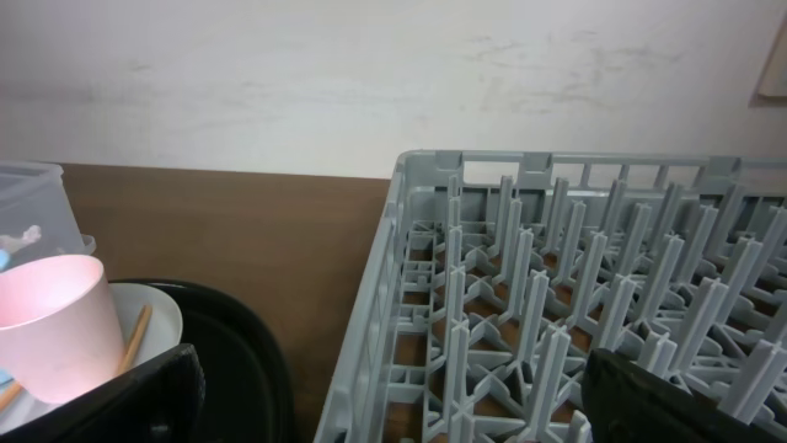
Say the move that gets the fingers lined up with the black tray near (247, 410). Answer in cm. No need to be exact.
Answer:
Correction is 10 centimeters left and 17 centimeters down.
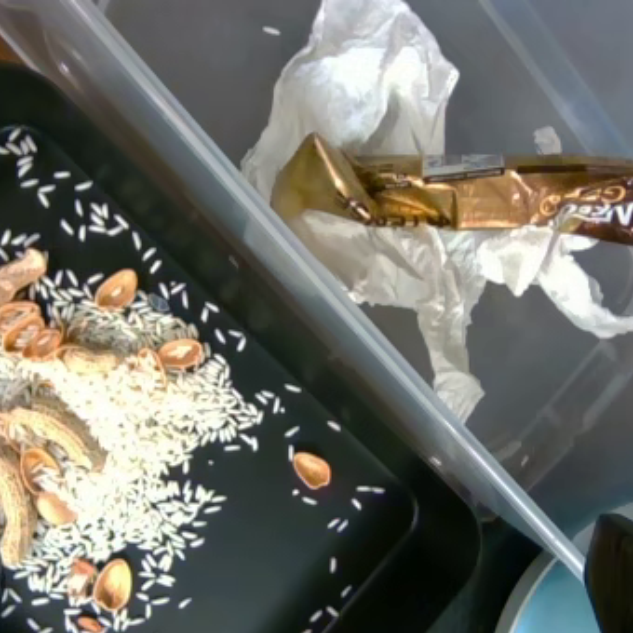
Say the move that gets the fingers lined up with the black tray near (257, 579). Answer in cm. No need to be exact.
Answer:
Correction is 2 centimeters left and 15 centimeters down.
